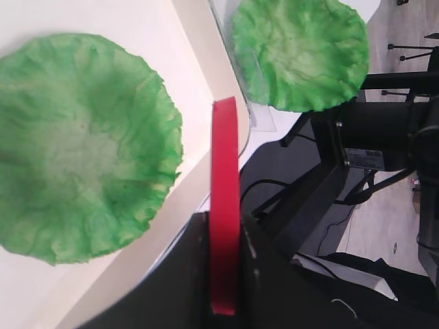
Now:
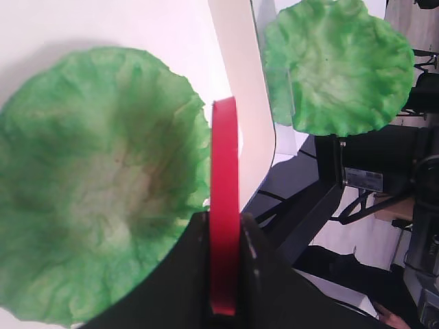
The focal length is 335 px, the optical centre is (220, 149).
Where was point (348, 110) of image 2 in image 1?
[318, 84]
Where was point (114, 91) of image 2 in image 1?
[74, 69]
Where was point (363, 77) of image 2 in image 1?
[325, 51]
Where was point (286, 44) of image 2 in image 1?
[253, 28]
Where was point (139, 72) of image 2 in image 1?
[96, 53]
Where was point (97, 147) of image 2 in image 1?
[63, 115]
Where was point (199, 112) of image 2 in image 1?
[160, 88]
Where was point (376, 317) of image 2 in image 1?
[395, 298]
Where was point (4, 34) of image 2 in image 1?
out of view
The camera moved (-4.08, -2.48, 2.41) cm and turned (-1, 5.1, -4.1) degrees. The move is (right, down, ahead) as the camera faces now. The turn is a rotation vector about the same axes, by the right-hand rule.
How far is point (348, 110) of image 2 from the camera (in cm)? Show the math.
Same point in image 1: (318, 84)
Lens distortion: small
With the camera's turn undone = (318, 84) rotated by (1, -5.1, 4.1) degrees = (291, 85)
Parallax in x = 291 - 348 = -57 px
Pixels from centre = 291 - 220 = 71 px
Depth = (focal length · move right - pixels from centre · move ahead) / parallax = (335 · (-4.08) - 71 · 2.41) / (-57) = (-1366.8 - 171.11) / (-57) = -1537.91 / (-57) = 27.0 cm
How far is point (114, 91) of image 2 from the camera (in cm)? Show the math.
Same point in image 1: (74, 69)
Lens distortion: small
With the camera's turn undone = (74, 69) rotated by (1, -5.1, 4.1) degrees = (43, 47)
Parallax in x = 43 - 114 = -71 px
Pixels from centre = 43 - 220 = -177 px
Depth = (focal length · move right - pixels from centre · move ahead) / parallax = (335 · (-4.08) - (-177) · 2.41) / (-71) = (-1366.8 - (-426.57)) / (-71) = -940.23 / (-71) = 13.2 cm
